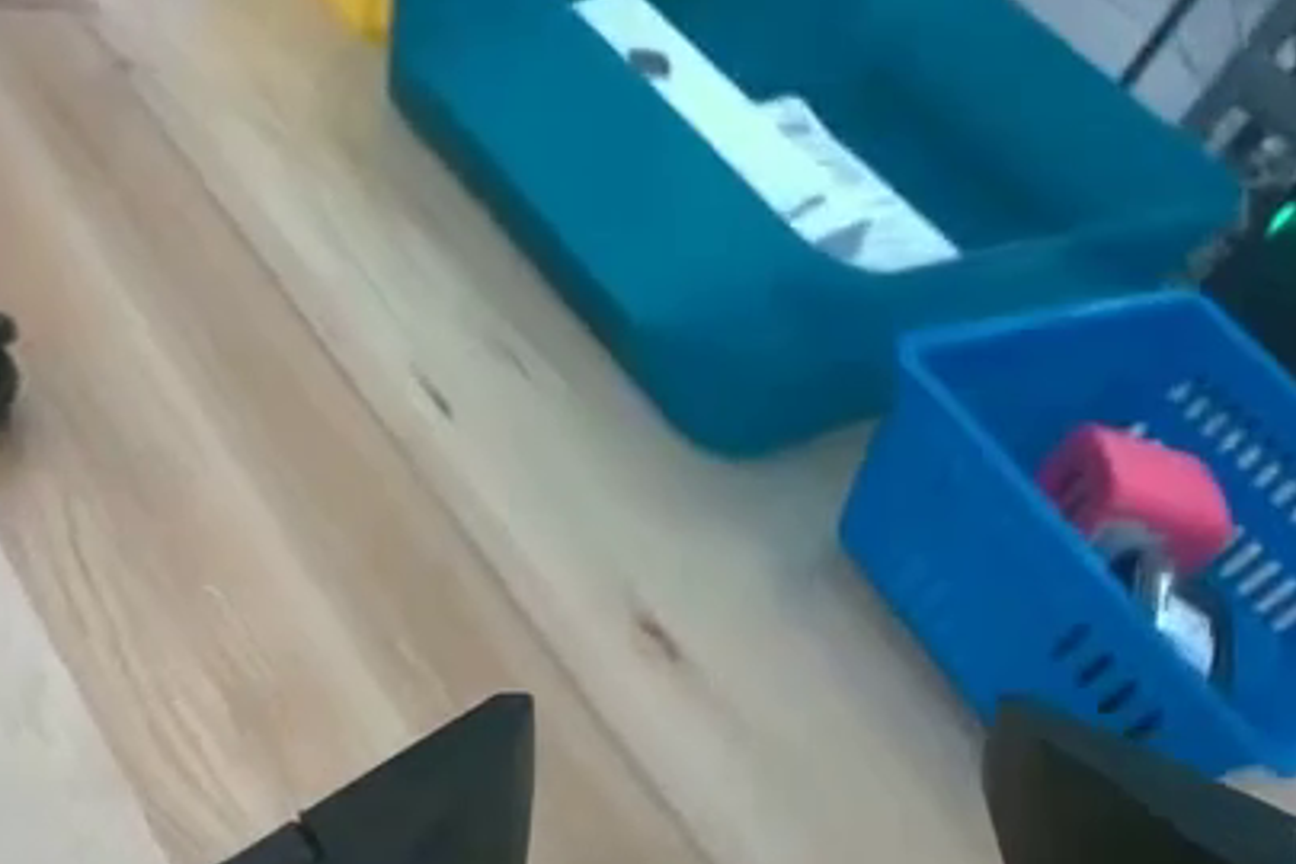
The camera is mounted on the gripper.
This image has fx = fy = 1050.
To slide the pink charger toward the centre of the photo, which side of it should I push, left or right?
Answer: Right.
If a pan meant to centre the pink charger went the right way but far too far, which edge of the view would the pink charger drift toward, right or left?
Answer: Left.
